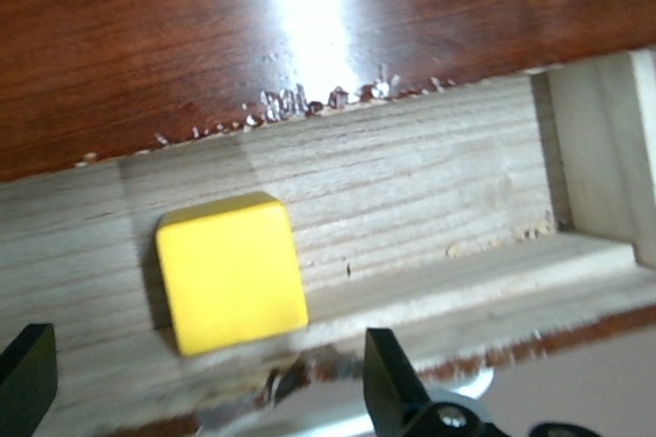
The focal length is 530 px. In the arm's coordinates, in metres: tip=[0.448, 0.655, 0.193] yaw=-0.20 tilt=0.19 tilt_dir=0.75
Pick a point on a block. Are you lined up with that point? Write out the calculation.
Block: at (227, 274)
Going straight down, the gripper lands at: (210, 315)
Gap right in the picture ≈ 0.007 m
Gap up in the picture ≈ 0.015 m
Picture right, in the arm's axes = (cos(yaw), sin(yaw)) = (cos(-0.20), sin(-0.20)) = (0.980, -0.199)
Picture up, in the arm's axes = (-sin(yaw), cos(yaw)) = (0.199, 0.980)
Move = gap right * picture right + gap up * picture up = 0.007 * (0.980, -0.199) + 0.015 * (0.199, 0.980) = (0.010, 0.013) m
New position = tip + move = (0.448, 0.655) + (0.010, 0.013) = (0.458, 0.668) m
Length of the move = sqrt(0.010^2 + 0.013^2) = 0.016 m
Lined up (within 0.02 m)? 0.016 < 0.02, so yes
